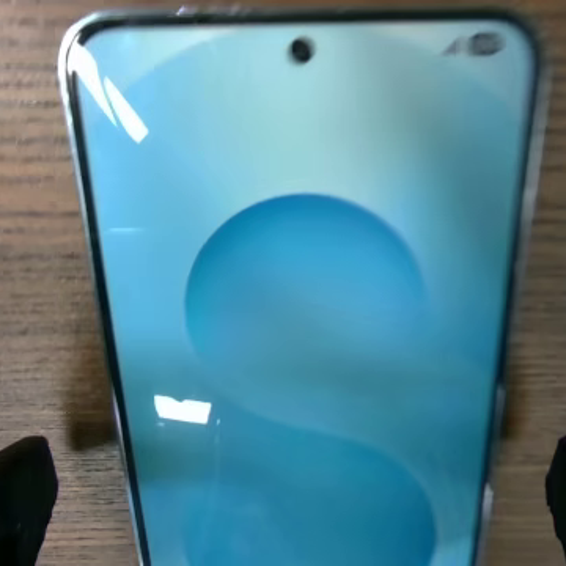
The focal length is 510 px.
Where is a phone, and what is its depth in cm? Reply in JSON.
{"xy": [307, 143], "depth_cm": 8.1}
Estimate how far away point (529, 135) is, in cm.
8.5
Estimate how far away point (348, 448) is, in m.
0.100
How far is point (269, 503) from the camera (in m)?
0.104
